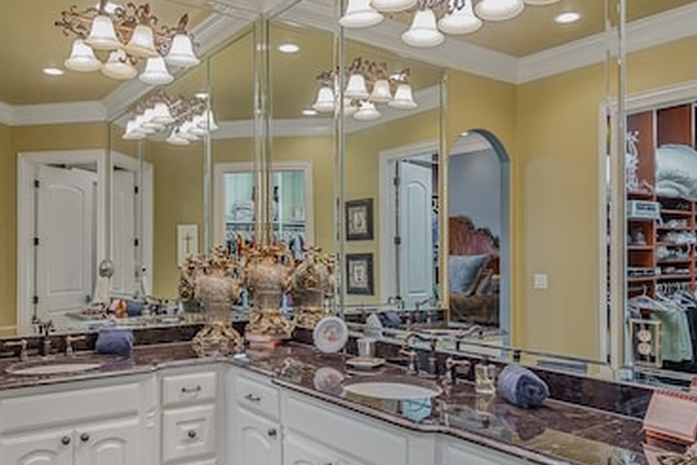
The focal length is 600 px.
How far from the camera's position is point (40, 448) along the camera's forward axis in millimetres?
2317

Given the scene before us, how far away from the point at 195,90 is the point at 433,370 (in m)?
2.27

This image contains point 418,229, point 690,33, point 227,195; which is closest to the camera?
point 690,33

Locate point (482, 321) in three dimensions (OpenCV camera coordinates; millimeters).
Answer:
(549, 370, 2520)

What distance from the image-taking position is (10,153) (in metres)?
2.96

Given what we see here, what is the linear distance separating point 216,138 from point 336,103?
34.2 inches

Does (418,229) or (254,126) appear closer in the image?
(418,229)

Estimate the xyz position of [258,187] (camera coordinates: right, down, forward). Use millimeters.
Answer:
(-570, -274, 3728)

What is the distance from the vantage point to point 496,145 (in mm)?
2523

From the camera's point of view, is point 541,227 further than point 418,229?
No

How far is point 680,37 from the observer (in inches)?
76.5

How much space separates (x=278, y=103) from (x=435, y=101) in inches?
45.7

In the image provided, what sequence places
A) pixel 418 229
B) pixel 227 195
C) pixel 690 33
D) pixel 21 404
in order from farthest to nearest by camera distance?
1. pixel 227 195
2. pixel 418 229
3. pixel 21 404
4. pixel 690 33

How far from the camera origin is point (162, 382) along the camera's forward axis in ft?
8.86

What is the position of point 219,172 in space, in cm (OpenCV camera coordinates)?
(-82, -37, 376)

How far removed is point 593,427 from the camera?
1758 mm

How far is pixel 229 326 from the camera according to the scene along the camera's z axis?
10.9ft

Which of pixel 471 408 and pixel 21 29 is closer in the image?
pixel 471 408

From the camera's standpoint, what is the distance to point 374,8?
8.87 ft

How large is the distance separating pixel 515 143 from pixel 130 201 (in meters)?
2.22

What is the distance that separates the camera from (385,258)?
3143 millimetres

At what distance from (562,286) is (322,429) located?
102 cm

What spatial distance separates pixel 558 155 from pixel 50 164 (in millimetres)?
2520
